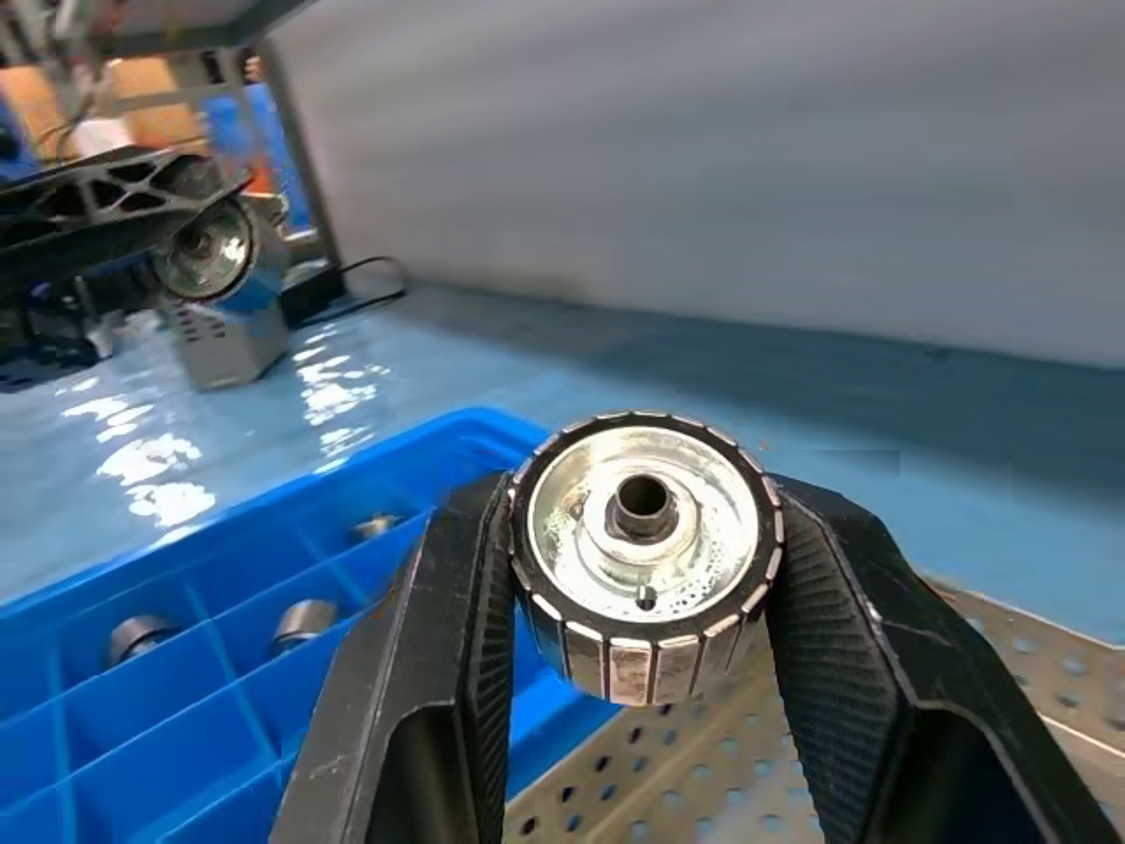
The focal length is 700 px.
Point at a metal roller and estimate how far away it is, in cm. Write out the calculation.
Location: (651, 535)
Opposite edges: (644, 412), (651, 703)
Size in the image = √((651 − 644)² + (703 − 412)²) = 291 px
True size ≈ 3.7 cm
Depth = focal length × true size ÷ size in the image = 700 × 3.7 ÷ 291 = 8.9 cm
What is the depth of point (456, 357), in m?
0.692
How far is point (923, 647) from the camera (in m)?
0.061
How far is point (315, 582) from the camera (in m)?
0.306
